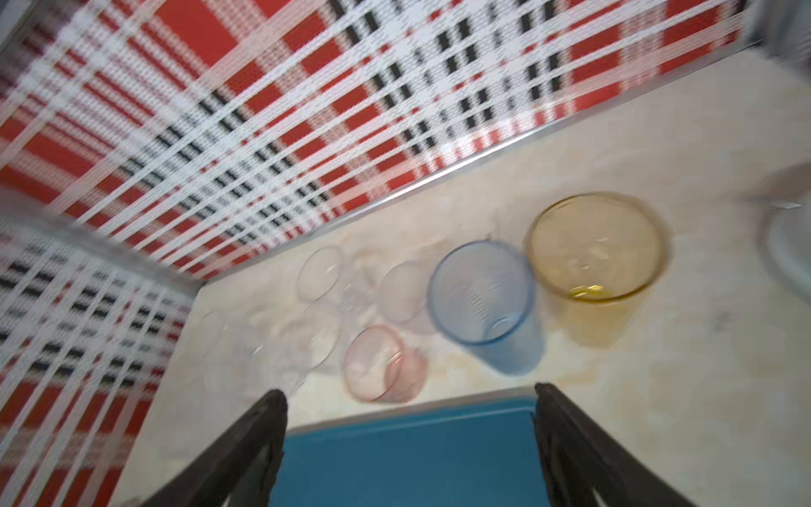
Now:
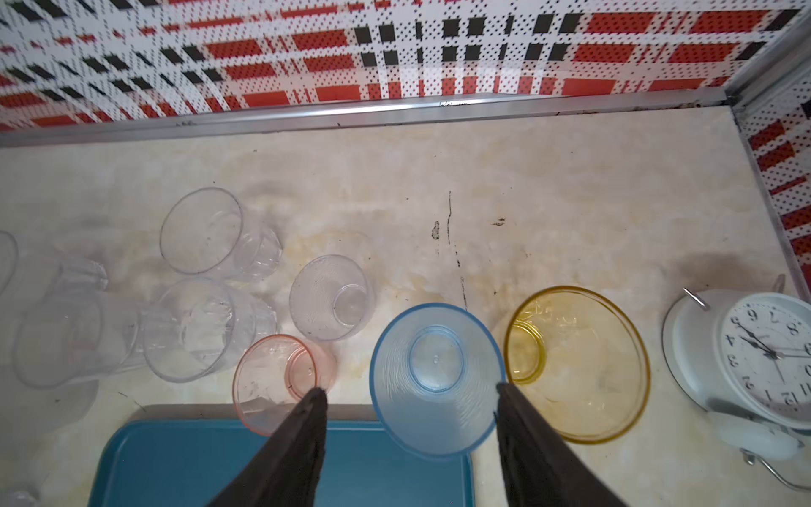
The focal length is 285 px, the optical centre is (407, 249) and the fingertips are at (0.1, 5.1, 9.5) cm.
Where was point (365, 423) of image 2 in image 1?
[449, 411]
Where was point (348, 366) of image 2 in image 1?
[435, 367]
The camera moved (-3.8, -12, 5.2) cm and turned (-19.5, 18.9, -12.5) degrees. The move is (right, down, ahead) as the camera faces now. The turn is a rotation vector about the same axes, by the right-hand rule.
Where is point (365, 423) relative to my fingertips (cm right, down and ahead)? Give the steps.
Match in image 1: (449, 411)
Lens distortion: small
Without the rotation = (449, 411) rotated by (19.5, -18.9, 12.5) degrees = (332, 297)
Parallax in y = 297 - 423 = -126 px
Pixels from centre = 297 - 249 = 48 px
Depth = (focal length · move down - pixels from centre · move ahead) / parallax = (285 · (-12) - 48 · 5.2) / (-126) = (-3420 - 249.6) / (-126) = -3669.6 / (-126) = 29.1 cm
Right of the camera ≈ -4.3 cm
Down from the camera ≈ 16.7 cm
Offset = (right, down, depth) - fingertips = (-4.3, 16.7, 29.1) - (0.1, 5.1, 9.5) = (-4.4, 11.6, 19.6) cm
Between the fingers? no
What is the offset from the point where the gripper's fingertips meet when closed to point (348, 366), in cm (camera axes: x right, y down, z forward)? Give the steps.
Match in image 1: (435, 367)
Lens distortion: small
Without the rotation = (435, 367) rotated by (19.5, -18.9, 12.5) degrees = (326, 259)
Parallax in y = 259 - 366 = -107 px
Pixels from centre = 259 - 249 = 10 px
Depth = (focal length · move down - pixels from centre · move ahead) / parallax = (285 · (-12) - 10 · 5.2) / (-107) = (-3420 - 52) / (-107) = -3472 / (-107) = 32.4 cm
Right of the camera ≈ -6.8 cm
Down from the camera ≈ 12.5 cm
Offset = (right, down, depth) - fingertips = (-6.8, 12.5, 32.4) - (0.1, 5.1, 9.5) = (-6.9, 7.4, 22.9) cm
Between the fingers? no
